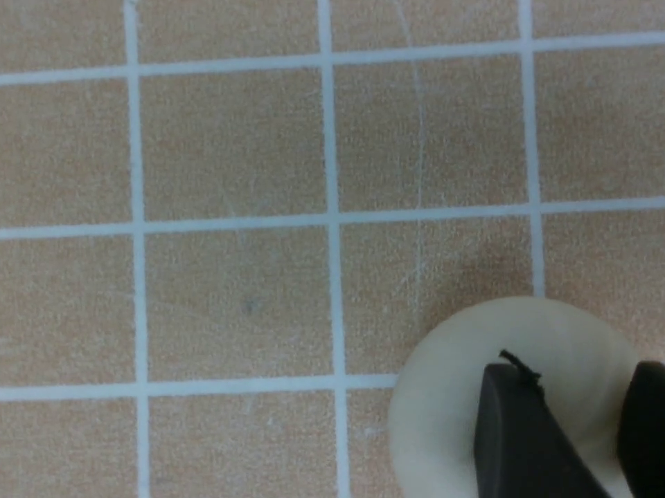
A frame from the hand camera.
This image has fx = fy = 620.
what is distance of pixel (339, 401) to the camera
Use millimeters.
144 mm

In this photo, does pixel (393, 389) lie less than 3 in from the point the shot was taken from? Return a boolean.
False

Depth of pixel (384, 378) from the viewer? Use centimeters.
14.4 cm

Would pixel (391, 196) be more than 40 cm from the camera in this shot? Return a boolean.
False

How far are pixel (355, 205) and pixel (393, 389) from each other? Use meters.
0.044 m

